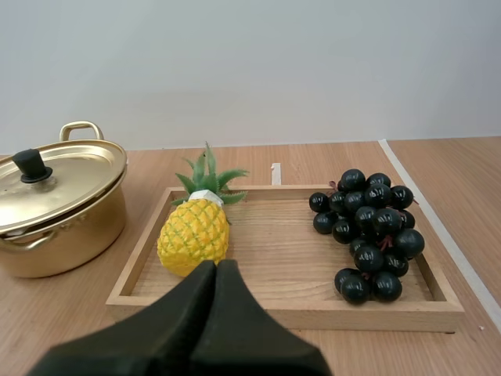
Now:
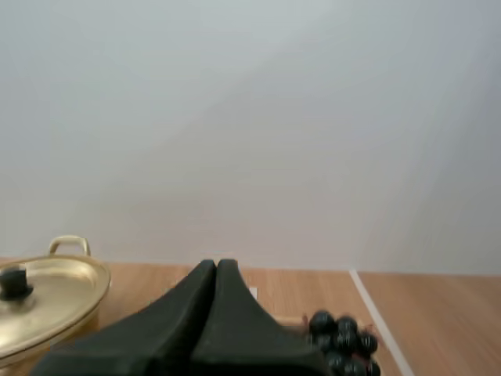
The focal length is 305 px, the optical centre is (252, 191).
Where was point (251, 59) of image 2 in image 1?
out of view
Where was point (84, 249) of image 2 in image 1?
[97, 133]
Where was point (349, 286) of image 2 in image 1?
[378, 154]
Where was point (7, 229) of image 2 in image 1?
[19, 125]
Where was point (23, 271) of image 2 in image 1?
[38, 153]
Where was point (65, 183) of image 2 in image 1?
[61, 68]
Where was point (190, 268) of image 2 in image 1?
[210, 150]
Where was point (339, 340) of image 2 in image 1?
[371, 195]
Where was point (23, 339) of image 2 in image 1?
[52, 211]
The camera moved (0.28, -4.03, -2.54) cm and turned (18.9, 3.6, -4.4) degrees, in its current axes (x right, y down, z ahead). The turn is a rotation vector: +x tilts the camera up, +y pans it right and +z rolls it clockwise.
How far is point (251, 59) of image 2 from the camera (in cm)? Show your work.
Same point in image 1: out of view, so can't triangulate
Depth: about 42.3 cm
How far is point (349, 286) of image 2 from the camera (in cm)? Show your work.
Same point in image 1: (378, 154)
Lens distortion: small
Corrected for the turn = (378, 154) rotated by (-18.9, -3.6, 4.4) degrees = (357, 264)
Disparity in y = 264 - 286 = -22 px
Pixels from centre = 264 - 191 = 73 px
Depth = (focal length * move down - pixels from centre * move ahead) / disparity = (305 * (-4.03) - 73 * (-2.54)) / (-22) = (-1229.15 - (-185.42)) / (-22) = -1043.73 / (-22) = 47.4 cm
